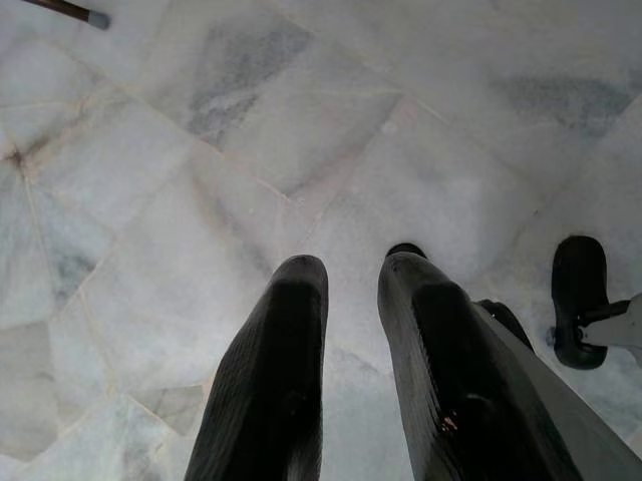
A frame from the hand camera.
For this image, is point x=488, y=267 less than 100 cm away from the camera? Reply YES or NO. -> YES
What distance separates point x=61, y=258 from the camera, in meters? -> That's 0.778 m.
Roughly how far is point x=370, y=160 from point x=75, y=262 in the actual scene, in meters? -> roughly 0.587 m
